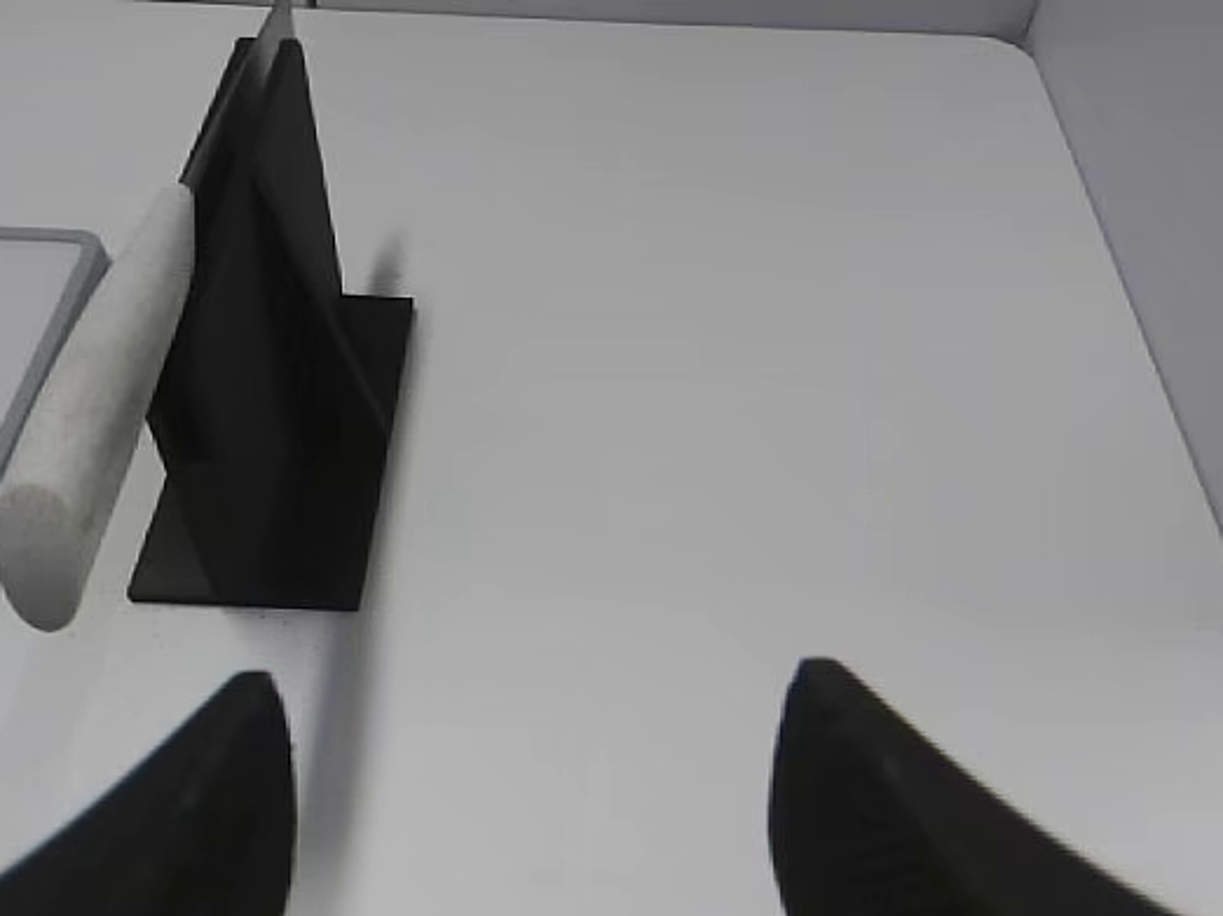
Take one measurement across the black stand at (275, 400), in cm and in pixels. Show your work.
Real size ~ 17.0 cm
Opposite edges: (243, 606), (317, 143)
Size in pixels = sqrt((317 - 243)**2 + (606 - 143)**2) = 469 px
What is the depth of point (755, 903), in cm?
32.6
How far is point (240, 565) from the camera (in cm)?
36.5
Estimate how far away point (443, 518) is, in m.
0.408
